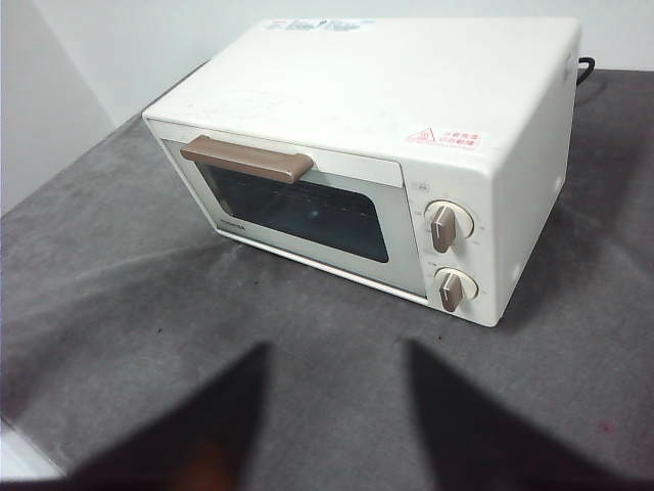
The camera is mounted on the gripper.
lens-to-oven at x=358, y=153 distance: 33.6cm
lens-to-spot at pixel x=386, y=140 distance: 32.8cm
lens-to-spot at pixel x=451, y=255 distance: 35.7cm
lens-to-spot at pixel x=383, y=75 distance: 39.3cm
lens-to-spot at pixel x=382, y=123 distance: 34.4cm
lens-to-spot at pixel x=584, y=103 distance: 61.9cm
